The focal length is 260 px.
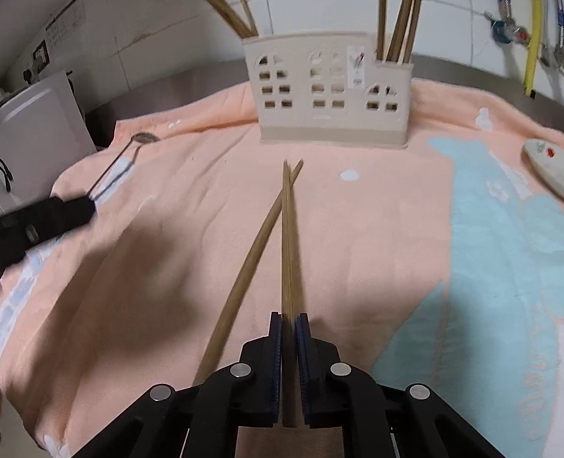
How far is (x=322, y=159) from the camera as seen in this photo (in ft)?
0.898

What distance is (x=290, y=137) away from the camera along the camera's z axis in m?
0.315

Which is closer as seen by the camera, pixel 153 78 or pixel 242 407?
pixel 242 407

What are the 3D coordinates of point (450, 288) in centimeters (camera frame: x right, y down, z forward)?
(10.8, 3.6, 13.7)

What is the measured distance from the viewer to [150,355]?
13.0 centimetres

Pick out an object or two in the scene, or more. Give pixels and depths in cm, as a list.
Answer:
- cream utensil caddy (328, 93): 26.0 cm

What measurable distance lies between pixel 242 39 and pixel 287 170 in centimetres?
17.1

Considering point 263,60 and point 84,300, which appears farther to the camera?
point 263,60

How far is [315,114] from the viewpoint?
283 mm

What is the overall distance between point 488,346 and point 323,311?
10.6 centimetres

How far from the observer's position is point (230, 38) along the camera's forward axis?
1.141ft

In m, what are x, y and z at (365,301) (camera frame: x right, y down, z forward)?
(0.049, 0.042, 0.142)

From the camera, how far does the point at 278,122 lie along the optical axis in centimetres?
30.7

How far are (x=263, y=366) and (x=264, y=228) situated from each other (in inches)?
5.14

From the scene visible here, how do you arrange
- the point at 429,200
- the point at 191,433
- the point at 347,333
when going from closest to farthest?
the point at 191,433
the point at 347,333
the point at 429,200

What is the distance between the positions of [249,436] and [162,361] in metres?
0.069

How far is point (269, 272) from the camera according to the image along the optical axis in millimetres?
168

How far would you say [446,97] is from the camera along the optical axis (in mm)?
304
